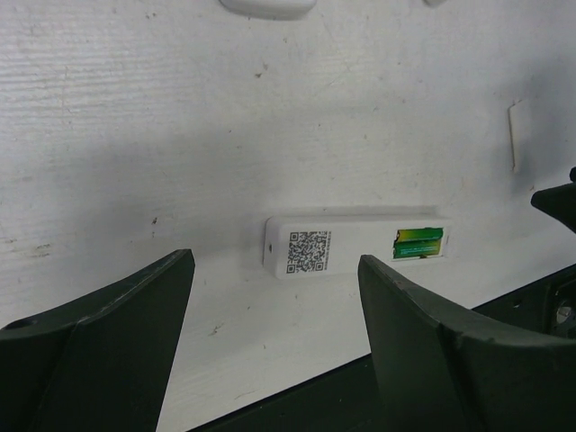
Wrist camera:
[request] what is distance of the spot at pixel column 481, row 108 to the camera
Tell me briefly.
[reply] Looks like 281 millimetres.
[request] So how far away from us is the spot at pixel column 491, row 138 in this picture? Tell me briefly.
[reply] It's roughly 295 millimetres from the lens.
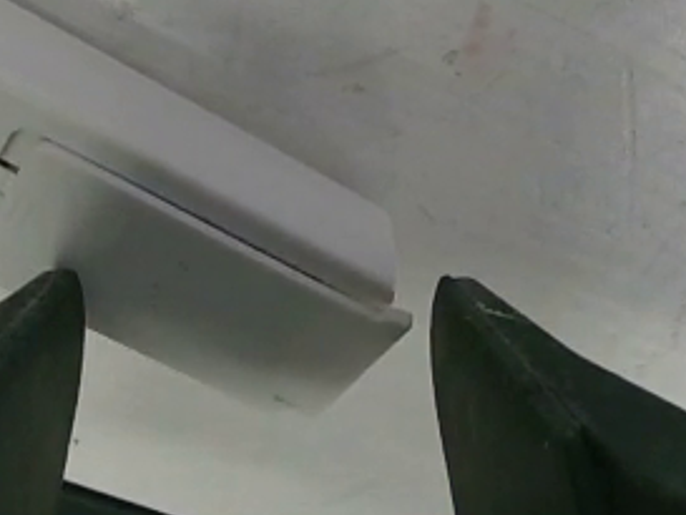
[request] what is distance of the spot at pixel column 461, row 257 to the camera
Tell me briefly.
[reply] Looks like 172 millimetres.
[request] So how far away from us is the spot at pixel column 523, row 144 in this picture? Tell me briefly.
[reply] It's roughly 158 millimetres from the lens.
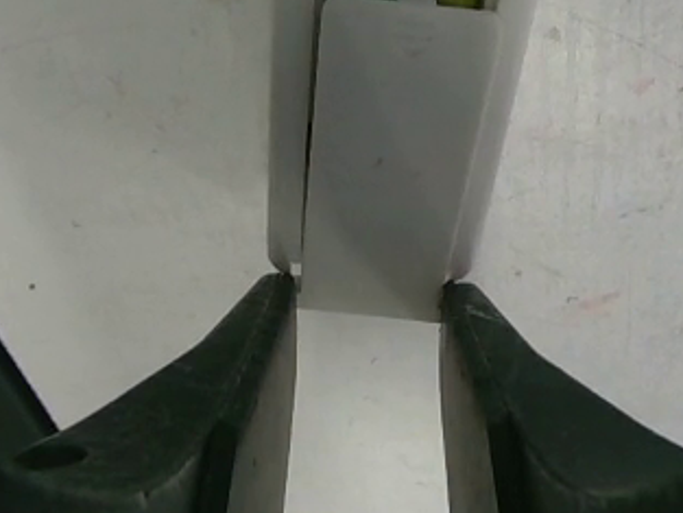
[request] what is distance of the spot at pixel column 605, row 232 to the camera
Tell me briefly.
[reply] Looks like 166 millimetres.
[request] So how far away from us is the spot at pixel column 644, row 123 in this picture? Tell me briefly.
[reply] It's roughly 148 millimetres from the lens.
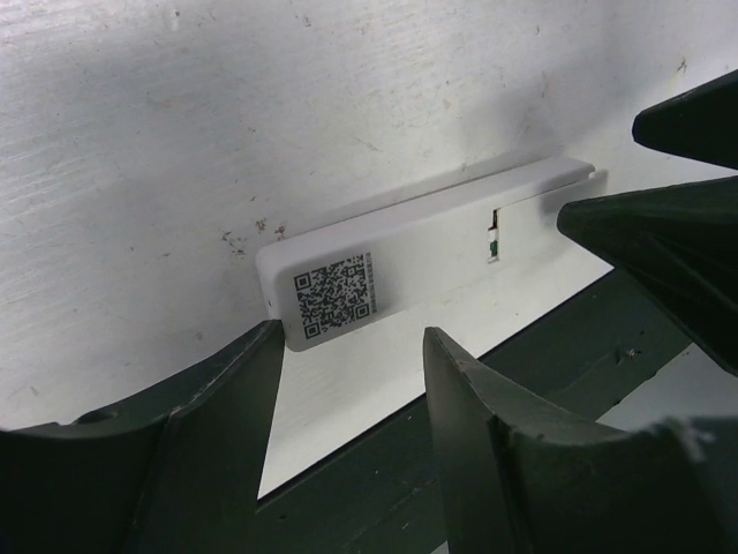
[request] what is distance of the spot at pixel column 482, row 65 to the camera
Tell me briefly.
[reply] Looks like 173 millimetres.
[request] So how far away from us is the spot at pixel column 526, row 407 in this picture? Tell me briefly.
[reply] It's roughly 81 millimetres from the lens.
